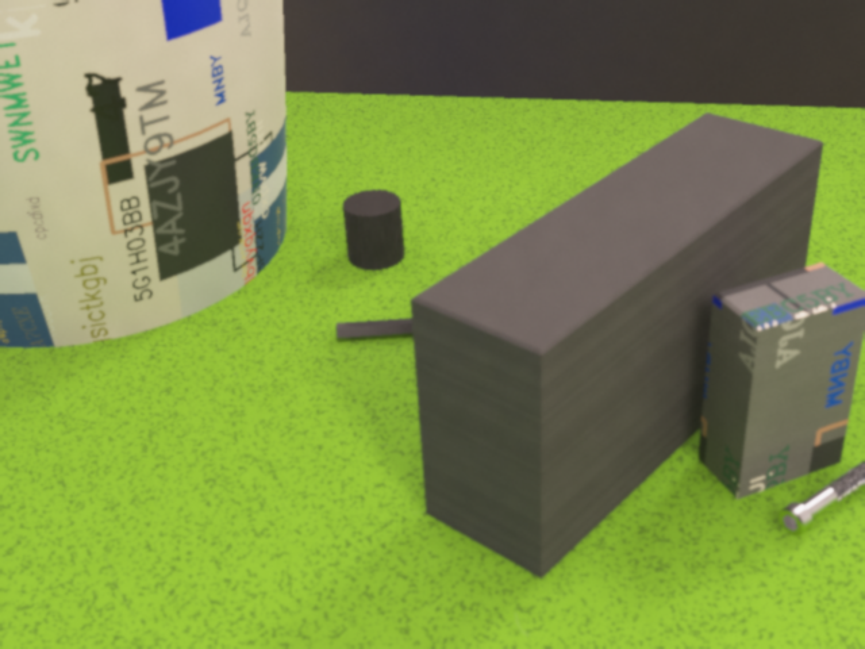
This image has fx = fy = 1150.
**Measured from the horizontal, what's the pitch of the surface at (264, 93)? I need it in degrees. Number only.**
85

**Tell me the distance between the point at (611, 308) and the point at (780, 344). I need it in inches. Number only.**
2

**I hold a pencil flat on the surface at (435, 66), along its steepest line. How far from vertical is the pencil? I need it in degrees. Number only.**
0

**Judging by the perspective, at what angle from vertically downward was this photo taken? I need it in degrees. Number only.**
57

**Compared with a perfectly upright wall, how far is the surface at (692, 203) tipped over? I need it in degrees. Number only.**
90

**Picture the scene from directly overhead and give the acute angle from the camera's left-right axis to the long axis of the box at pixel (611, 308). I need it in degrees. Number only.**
49

